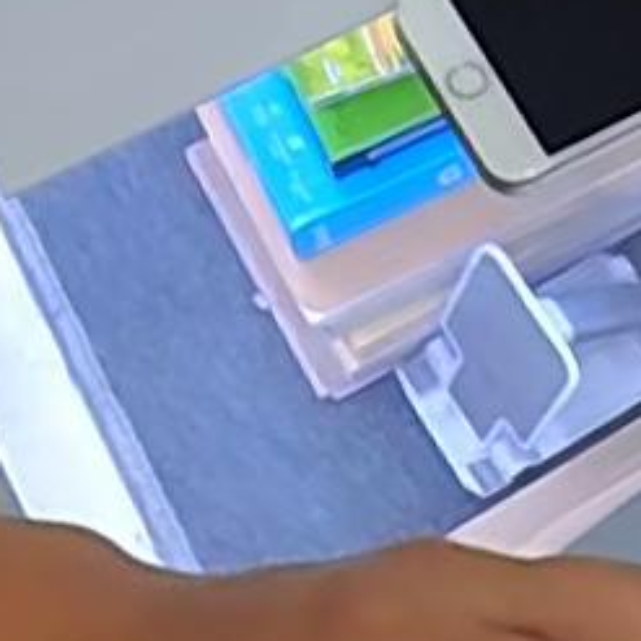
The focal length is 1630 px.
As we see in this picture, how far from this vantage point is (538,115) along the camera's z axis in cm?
41.5

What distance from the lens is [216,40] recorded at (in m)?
0.431

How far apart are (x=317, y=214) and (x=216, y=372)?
10.2 cm

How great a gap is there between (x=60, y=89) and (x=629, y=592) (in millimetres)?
230

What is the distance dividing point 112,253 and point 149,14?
29.4 centimetres

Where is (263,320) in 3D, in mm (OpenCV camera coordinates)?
(-24, 0, 707)

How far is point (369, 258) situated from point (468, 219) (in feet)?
0.140

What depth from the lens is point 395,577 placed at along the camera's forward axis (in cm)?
27.1

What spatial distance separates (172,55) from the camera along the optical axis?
0.430 meters

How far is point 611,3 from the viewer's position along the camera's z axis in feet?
1.398

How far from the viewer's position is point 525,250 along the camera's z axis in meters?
0.657

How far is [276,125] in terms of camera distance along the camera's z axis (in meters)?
0.649

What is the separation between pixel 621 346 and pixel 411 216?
102 millimetres

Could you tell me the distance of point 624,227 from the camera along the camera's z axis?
0.692 metres

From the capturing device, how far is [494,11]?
432mm

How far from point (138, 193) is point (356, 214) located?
0.124 m

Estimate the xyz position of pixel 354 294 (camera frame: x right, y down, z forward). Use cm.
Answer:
(1.4, -1.0, 65.3)

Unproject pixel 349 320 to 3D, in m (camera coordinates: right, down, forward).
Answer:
(0.012, 0.000, 0.656)
